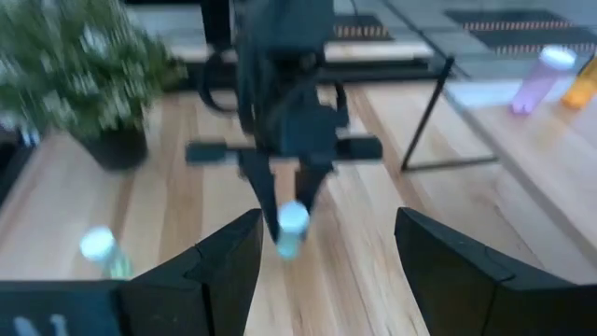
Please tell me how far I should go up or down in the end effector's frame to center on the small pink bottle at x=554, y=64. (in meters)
0.050 meters up
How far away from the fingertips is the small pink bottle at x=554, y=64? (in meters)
approximately 0.294 meters
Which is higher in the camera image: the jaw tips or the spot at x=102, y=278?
the jaw tips
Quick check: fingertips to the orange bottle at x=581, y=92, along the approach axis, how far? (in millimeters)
approximately 232 millimeters
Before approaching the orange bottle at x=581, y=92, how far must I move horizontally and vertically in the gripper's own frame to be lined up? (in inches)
11.2 inches right and 0.8 inches up
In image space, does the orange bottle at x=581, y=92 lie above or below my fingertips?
above
